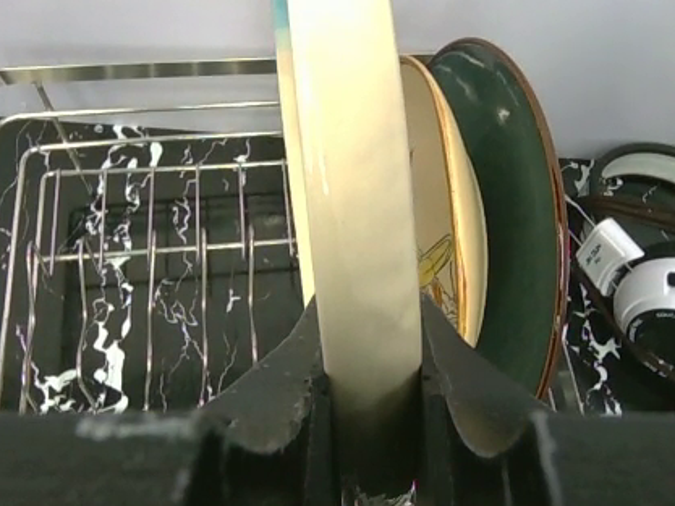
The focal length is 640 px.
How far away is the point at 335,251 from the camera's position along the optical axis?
0.294ft

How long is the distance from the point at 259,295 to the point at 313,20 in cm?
36.1

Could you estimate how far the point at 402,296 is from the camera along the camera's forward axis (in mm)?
93

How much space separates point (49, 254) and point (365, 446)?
1.286 feet

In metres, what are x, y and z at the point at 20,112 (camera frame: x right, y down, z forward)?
(-0.230, -0.103, 0.473)

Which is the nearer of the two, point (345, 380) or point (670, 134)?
point (345, 380)

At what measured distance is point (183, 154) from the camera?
47.3cm

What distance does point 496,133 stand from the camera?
266mm

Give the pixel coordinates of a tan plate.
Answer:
(447, 233)

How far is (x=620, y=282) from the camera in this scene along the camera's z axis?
403 millimetres

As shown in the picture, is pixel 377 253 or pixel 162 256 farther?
pixel 162 256

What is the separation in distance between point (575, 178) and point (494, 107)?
0.803 feet

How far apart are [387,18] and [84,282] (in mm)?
392

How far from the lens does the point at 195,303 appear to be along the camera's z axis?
43.2cm

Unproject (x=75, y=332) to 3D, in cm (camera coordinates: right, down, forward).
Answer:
(-16.7, 5.0, 42.1)

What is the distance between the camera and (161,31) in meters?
0.381

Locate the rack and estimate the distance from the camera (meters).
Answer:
[106, 233], 0.448 meters

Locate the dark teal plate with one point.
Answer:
[513, 207]

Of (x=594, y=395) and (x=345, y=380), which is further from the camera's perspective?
(x=594, y=395)

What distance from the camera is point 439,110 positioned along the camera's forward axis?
0.253 meters
